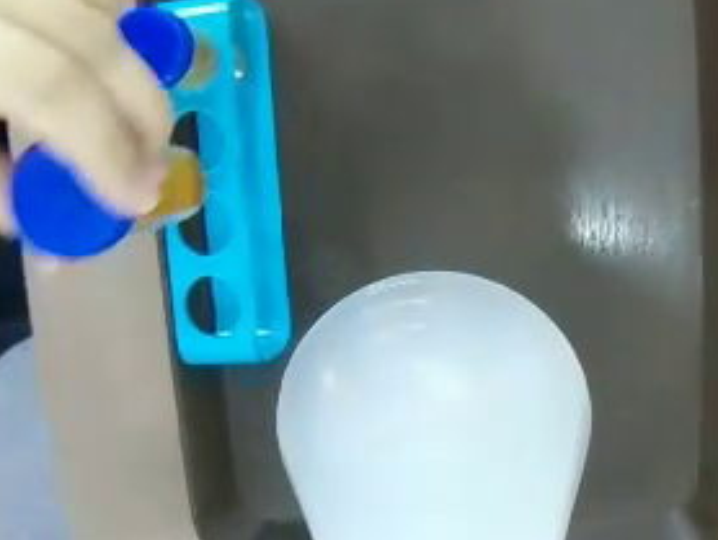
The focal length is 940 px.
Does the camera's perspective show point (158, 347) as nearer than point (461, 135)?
No

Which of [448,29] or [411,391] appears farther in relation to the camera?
[448,29]

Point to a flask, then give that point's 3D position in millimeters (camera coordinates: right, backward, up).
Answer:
(432, 432), at (15, -183, -32)

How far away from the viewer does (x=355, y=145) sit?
1.534ft

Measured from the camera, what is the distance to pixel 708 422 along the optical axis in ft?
1.48

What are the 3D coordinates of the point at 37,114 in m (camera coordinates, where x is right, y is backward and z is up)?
(-0.074, -0.208, 0.037)

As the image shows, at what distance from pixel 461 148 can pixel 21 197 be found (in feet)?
0.87

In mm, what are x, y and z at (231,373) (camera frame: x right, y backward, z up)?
(-69, -498, -55)

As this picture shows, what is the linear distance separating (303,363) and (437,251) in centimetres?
25.2

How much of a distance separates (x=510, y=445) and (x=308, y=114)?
0.31m

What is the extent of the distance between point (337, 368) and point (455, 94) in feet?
0.89

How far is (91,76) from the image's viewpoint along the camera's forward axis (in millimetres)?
218

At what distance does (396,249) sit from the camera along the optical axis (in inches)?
18.57

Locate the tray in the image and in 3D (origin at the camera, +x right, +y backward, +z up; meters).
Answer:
(572, 71), at (0.103, -0.445, 0.099)

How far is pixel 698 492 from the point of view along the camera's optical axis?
460 millimetres

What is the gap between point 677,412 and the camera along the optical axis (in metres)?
0.46

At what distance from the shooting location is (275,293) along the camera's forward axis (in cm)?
46.2

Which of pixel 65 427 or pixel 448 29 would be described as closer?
pixel 448 29

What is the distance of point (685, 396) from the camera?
0.46m
